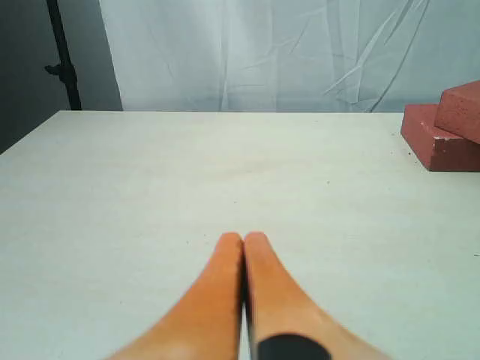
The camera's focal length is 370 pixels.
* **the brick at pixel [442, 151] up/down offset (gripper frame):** Down: 3.3 in.
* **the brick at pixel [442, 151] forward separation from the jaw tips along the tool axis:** 13.9 in.
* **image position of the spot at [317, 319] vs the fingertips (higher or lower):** Lower.
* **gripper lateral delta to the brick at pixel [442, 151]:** Right: 10.3 in.
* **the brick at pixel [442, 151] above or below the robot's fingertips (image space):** Above.
